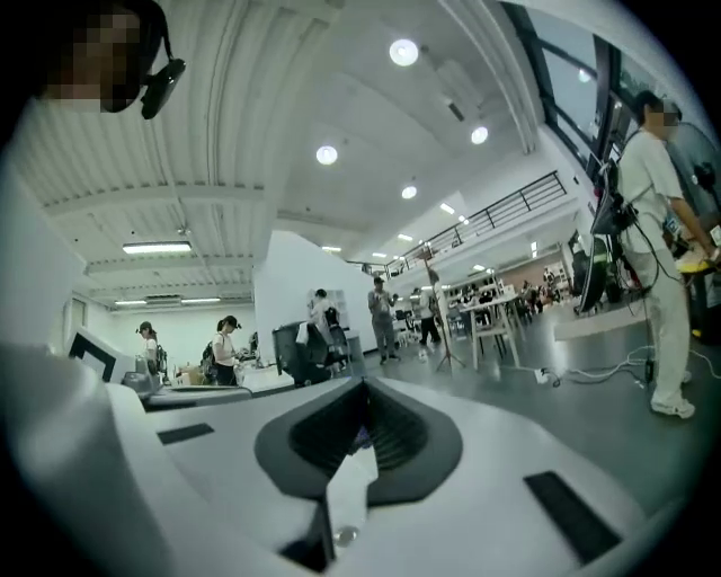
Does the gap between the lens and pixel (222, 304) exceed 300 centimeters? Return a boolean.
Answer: True
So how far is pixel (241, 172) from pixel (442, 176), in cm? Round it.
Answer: Roughly 640 centimeters in a straight line.
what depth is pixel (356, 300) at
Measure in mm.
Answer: Roughly 4992 millimeters from the viewpoint.
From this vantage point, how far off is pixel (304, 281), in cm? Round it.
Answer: Looks like 389 centimeters.
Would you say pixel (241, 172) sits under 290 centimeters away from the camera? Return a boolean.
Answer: True
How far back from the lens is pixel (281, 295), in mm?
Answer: Pixel (281, 295) sits about 3309 millimeters away.
